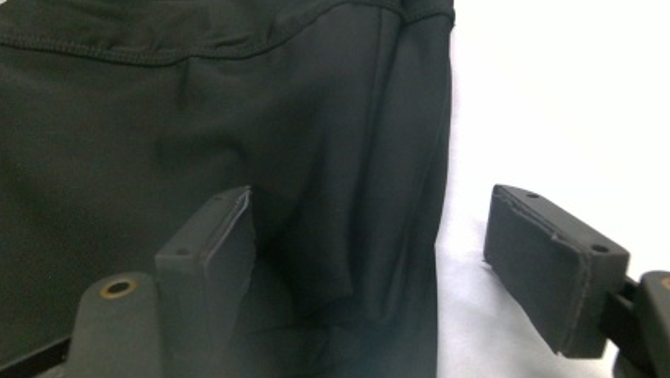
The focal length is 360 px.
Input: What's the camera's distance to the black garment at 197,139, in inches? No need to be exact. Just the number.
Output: 6
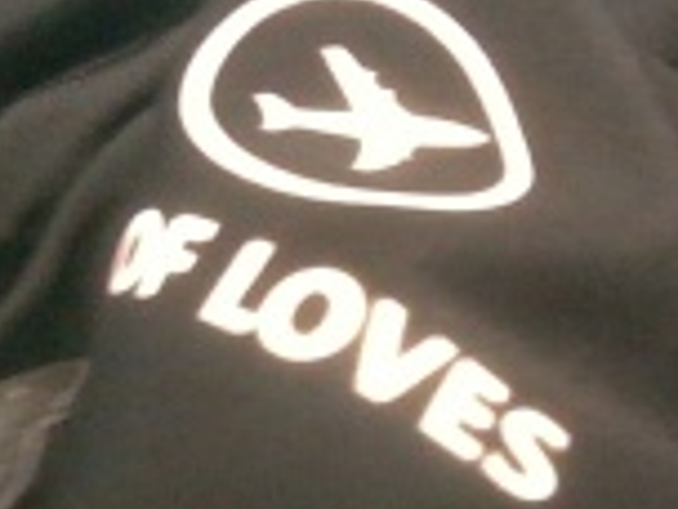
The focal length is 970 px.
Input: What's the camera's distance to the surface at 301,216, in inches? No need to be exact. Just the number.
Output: 4
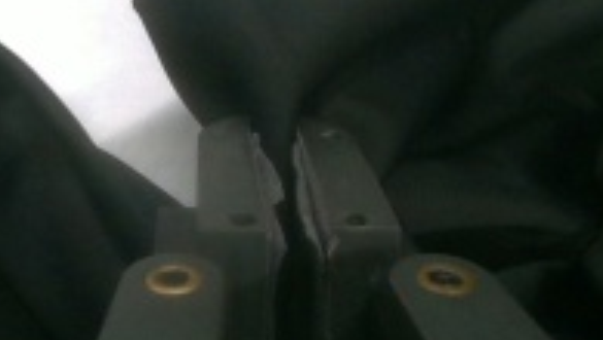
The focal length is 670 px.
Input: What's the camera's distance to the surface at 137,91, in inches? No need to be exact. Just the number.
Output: 6
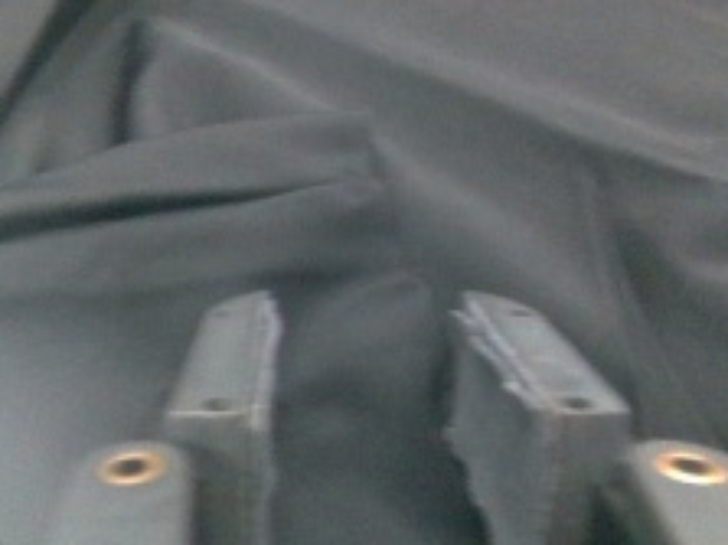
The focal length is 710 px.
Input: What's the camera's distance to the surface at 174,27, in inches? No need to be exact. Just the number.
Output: 6
